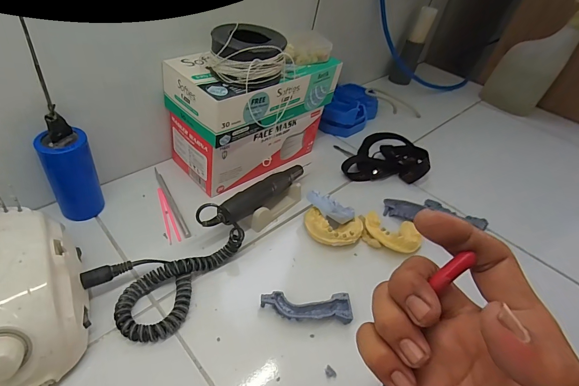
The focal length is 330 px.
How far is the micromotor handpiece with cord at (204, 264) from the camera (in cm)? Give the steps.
Opposite edges: (85, 289), (302, 167)
Actual span parallel to the image plane ≈ 28.4 cm
Span in the image = √((302 − 85)² + (289 − 167)²) = 249 px
Depth = focal length × actual span / span in the image = 330 × 28.4 / 249 = 37.6 cm
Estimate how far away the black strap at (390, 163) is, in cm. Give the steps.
Opposite edges: (341, 164), (430, 168)
Actual span parallel to the image plane ≈ 14.1 cm
Span in the image = √((430 − 341)² + (168 − 164)²) = 89 px
Depth = focal length × actual span / span in the image = 330 × 14.1 / 89 = 52.3 cm
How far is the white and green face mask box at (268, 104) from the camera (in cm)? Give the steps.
Opposite edges: (162, 84), (335, 90)
Actual span parallel to the image plane ≈ 22.4 cm
Span in the image = √((335 − 162)² + (90 − 84)²) = 173 px
Depth = focal length × actual span / span in the image = 330 × 22.4 / 173 = 42.7 cm
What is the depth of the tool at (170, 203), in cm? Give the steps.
Opposite edges: (155, 168), (188, 238)
Actual span parallel to the image plane ≈ 10.1 cm
Span in the image = √((188 − 155)² + (238 − 168)²) = 77 px
Depth = focal length × actual span / span in the image = 330 × 10.1 / 77 = 43.3 cm
